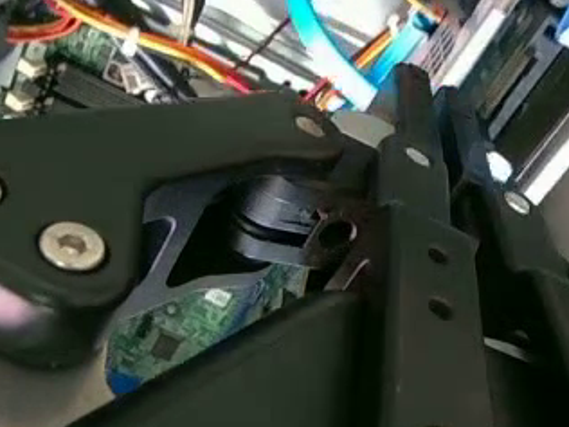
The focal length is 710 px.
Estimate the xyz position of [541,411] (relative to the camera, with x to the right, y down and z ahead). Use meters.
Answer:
(0.031, 0.024, 0.084)

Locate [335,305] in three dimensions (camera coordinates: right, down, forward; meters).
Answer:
(0.006, 0.011, 0.087)

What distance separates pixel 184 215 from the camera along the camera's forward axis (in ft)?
0.320

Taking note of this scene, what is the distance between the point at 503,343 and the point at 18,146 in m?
0.065

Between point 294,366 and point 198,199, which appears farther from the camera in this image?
point 198,199

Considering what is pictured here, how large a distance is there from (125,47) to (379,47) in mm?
94

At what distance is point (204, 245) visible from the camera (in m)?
0.110

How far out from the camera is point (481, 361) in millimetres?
78

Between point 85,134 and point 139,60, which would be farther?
point 139,60

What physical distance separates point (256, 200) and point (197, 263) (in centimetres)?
1.3

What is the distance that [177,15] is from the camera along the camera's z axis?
346mm

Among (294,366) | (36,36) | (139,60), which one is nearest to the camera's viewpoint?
(294,366)

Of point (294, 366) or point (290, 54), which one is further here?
point (290, 54)

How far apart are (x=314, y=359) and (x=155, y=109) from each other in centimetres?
4.2

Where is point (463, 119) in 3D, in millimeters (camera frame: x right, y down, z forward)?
(40, -21, 154)

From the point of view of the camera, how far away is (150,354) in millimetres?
461

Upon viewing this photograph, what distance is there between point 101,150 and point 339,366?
0.038 meters

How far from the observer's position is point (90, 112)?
9.4cm

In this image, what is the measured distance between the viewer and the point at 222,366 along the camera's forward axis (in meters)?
0.074

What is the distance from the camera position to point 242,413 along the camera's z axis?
2.76 inches

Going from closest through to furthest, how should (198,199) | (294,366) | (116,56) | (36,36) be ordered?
(294,366), (198,199), (36,36), (116,56)

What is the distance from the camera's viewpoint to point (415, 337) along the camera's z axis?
0.251ft
